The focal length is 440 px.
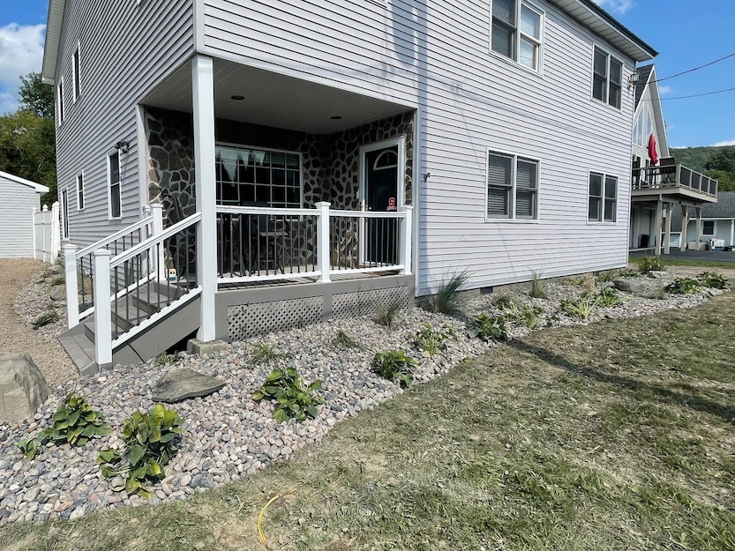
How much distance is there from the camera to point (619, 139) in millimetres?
12653

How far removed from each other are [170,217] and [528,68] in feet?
24.5

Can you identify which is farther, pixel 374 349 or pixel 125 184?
pixel 125 184

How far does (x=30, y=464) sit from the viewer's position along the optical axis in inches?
101

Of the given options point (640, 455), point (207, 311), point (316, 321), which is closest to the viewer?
point (640, 455)

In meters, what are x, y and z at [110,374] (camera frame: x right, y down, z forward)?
(-2.44, 0.93, 3.85)

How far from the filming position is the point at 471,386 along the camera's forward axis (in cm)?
445

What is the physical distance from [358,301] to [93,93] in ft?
22.5

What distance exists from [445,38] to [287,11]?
312cm

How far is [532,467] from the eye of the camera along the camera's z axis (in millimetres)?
3041

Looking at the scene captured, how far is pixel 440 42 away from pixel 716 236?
4516 cm

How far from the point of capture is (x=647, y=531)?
249 centimetres

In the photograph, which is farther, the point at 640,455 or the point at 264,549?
the point at 640,455

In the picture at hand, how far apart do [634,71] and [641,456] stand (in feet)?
42.4

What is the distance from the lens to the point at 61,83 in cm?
1150

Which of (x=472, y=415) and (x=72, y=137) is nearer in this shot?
(x=472, y=415)

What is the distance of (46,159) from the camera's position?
27.3 meters

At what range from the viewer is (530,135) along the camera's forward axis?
9292 mm

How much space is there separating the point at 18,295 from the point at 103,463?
25.7 ft

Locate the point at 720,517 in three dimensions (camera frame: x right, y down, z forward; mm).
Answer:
(1818, 1265, 2645)

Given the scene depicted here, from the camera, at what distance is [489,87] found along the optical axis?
8218mm

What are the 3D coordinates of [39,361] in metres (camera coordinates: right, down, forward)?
(-3.71, 0.98, 4.48)

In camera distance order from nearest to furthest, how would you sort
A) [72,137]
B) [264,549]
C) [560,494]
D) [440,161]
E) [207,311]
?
[264,549] < [560,494] < [207,311] < [440,161] < [72,137]
